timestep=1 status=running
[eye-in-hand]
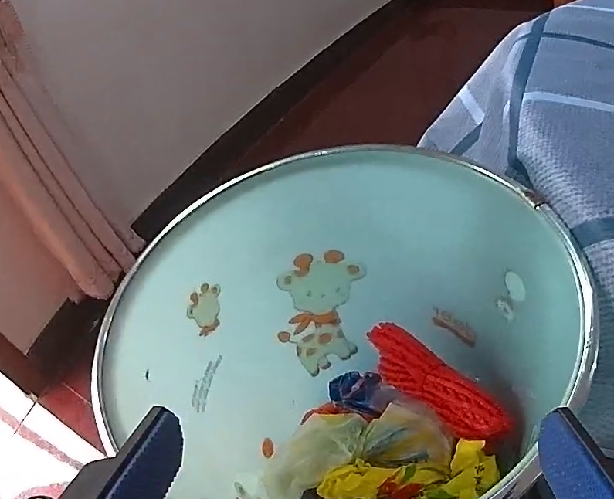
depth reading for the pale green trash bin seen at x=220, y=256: 289 mm.
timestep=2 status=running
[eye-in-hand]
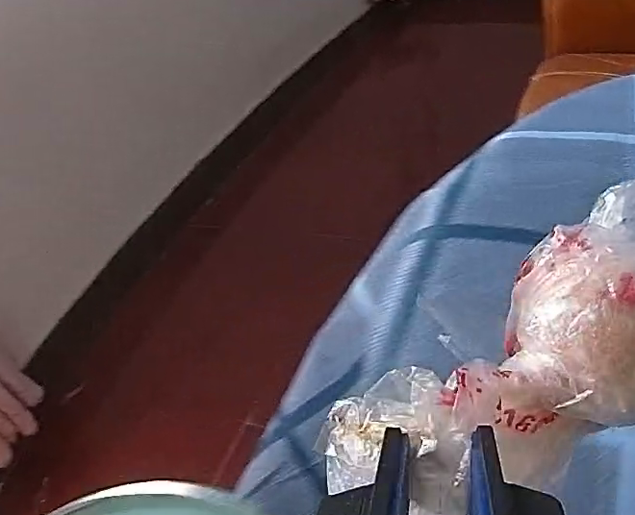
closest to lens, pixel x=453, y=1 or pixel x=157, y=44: Pixel x=157, y=44.
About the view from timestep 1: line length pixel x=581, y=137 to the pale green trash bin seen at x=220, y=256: 217 mm.
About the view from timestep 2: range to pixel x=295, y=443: 397 mm.
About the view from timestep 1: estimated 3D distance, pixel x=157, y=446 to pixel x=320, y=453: 227 mm.
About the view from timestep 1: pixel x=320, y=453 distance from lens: 297 mm.
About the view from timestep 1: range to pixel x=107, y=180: 1151 mm.
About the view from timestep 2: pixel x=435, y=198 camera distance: 331 mm.
